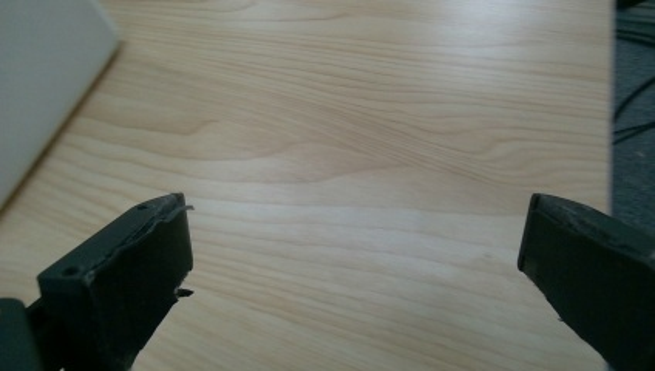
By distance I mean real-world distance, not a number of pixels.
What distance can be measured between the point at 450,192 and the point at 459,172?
0.012m

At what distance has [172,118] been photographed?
194mm

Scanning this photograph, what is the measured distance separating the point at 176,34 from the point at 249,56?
59 millimetres

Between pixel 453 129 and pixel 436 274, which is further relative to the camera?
pixel 453 129

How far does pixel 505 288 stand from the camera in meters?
0.136

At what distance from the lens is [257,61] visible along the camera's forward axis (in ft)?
0.674

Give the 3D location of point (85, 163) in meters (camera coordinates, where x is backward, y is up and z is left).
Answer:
(-0.188, 0.012, 0.136)

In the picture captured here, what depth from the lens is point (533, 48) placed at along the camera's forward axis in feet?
0.611

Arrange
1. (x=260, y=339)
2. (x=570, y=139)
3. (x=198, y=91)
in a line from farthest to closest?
(x=198, y=91)
(x=570, y=139)
(x=260, y=339)

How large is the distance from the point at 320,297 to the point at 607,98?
173 mm

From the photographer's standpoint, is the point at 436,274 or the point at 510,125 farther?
the point at 510,125

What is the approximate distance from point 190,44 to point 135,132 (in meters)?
0.070

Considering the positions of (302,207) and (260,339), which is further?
(302,207)

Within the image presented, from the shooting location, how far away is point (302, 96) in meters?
0.190

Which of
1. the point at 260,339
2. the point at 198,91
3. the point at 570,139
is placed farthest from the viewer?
the point at 198,91

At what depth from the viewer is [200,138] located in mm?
186

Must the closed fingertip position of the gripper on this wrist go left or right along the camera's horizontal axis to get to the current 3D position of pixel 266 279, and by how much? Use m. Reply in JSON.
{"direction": "left", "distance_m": 0.036}

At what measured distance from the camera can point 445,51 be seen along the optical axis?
0.631 ft

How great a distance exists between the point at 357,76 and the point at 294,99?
0.039 metres

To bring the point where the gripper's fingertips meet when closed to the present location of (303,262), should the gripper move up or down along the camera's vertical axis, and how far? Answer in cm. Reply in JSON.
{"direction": "down", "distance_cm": 2.8}

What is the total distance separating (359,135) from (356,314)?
8.8cm

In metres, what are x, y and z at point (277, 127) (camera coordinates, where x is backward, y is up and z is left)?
(-0.183, 0.031, 0.027)

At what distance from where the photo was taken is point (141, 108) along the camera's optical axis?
0.656 ft

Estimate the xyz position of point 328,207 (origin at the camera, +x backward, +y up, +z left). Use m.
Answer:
(-0.160, -0.011, -0.001)

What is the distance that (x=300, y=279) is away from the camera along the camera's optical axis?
148mm

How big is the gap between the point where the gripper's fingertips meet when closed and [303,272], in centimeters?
5.2

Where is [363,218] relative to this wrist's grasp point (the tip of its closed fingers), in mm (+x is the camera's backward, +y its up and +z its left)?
(-44, -9, -8)
